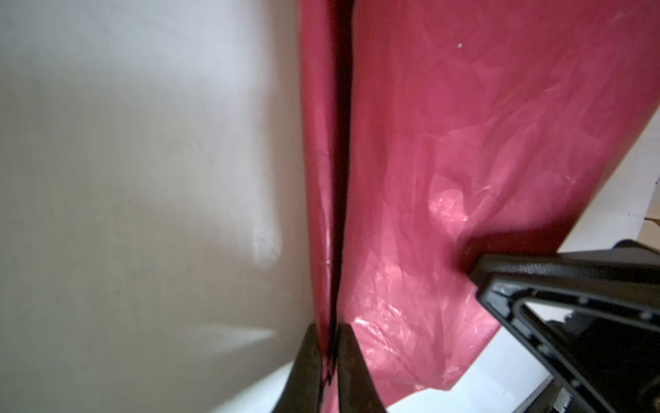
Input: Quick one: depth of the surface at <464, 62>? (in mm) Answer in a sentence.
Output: From the lens, the surface at <464, 62> is about 75 mm away.
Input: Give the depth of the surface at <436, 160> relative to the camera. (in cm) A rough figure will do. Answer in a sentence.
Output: The surface at <436, 160> has a depth from the camera of 8 cm.
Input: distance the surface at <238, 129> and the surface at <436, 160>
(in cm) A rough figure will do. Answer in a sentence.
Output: In the real scene, the surface at <238, 129> and the surface at <436, 160> are separated by 7 cm, point to point.
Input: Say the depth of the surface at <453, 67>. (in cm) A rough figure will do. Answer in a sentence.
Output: The camera is separated from the surface at <453, 67> by 7 cm.
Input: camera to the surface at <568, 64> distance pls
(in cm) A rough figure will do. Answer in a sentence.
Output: The surface at <568, 64> lies at roughly 9 cm from the camera.
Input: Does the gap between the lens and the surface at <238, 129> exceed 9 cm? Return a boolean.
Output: False
